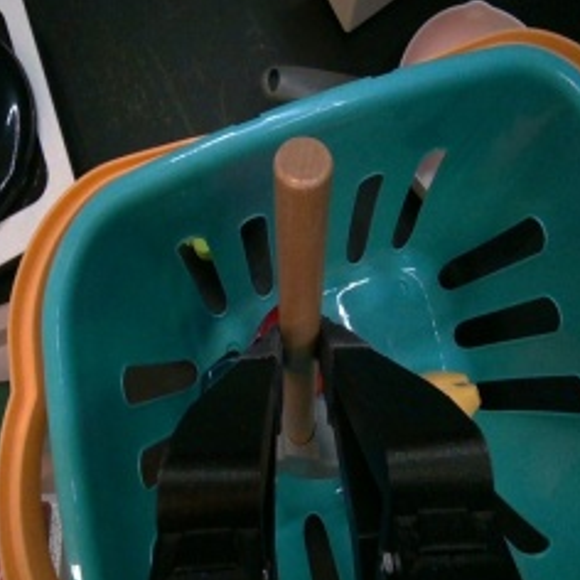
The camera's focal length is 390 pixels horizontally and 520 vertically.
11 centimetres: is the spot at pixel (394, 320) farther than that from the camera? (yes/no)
yes

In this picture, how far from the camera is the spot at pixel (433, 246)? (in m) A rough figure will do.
0.26 metres

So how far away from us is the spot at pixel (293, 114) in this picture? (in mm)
148 millimetres

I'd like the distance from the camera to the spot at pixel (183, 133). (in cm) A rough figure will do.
28 centimetres

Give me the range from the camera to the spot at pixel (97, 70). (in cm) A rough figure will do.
29 centimetres

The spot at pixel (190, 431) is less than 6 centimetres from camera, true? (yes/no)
no

